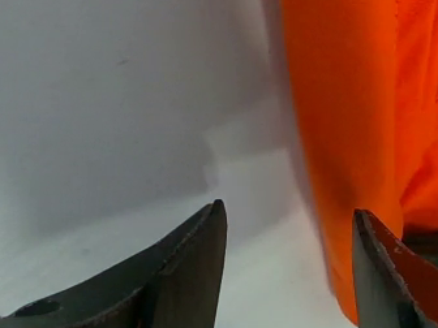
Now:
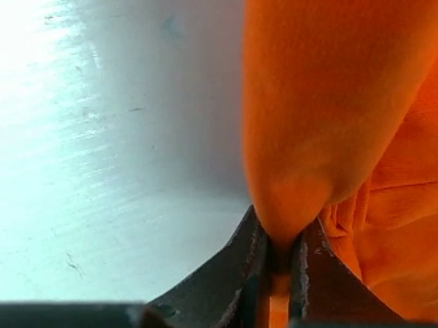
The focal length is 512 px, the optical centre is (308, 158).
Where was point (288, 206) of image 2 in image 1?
moved
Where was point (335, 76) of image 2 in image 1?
out of view
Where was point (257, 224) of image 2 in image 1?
on the gripper
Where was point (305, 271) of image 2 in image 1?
on the gripper
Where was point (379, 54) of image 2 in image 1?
out of view
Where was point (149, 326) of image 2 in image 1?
on the gripper
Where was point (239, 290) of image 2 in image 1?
on the gripper
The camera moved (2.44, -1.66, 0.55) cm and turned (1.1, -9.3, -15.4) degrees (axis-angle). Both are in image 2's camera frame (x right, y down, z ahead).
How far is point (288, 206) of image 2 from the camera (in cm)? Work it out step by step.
In image 1: it moved, so can't triangulate
Estimated depth: about 12.8 cm
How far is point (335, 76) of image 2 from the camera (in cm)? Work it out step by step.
In image 1: out of view, so can't triangulate
Estimated depth: about 11.4 cm
